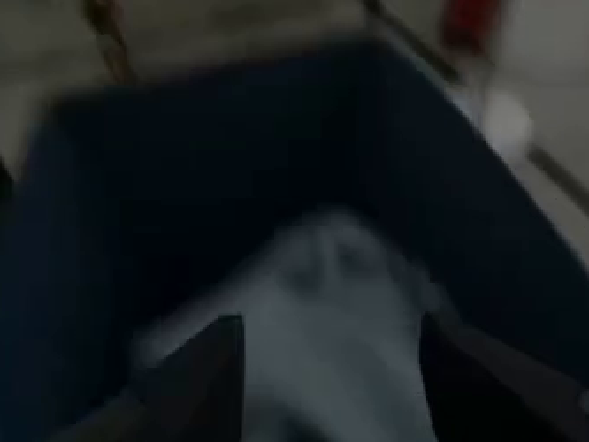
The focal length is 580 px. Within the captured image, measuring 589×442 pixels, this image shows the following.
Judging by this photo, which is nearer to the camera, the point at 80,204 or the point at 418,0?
the point at 80,204

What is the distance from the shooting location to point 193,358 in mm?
81

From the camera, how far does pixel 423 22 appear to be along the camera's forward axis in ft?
6.99

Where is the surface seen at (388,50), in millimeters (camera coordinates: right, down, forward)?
(70, -128, 436)

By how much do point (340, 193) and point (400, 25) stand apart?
1.75 metres

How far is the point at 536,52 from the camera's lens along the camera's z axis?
208.5 cm

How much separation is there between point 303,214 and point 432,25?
5.896ft

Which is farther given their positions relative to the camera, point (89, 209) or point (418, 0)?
point (418, 0)

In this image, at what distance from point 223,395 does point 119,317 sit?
37.9cm

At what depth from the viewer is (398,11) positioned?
219.5 centimetres

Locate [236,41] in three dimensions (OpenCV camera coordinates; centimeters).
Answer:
(-21.5, -65.6, 210.8)

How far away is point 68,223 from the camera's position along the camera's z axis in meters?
0.40

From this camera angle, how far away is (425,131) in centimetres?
40.9

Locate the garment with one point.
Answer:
(329,322)

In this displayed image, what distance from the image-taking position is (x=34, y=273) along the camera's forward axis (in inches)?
13.25

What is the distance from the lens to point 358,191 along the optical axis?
0.54 meters

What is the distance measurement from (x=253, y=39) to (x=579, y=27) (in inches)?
48.39

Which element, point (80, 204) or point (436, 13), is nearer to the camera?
point (80, 204)
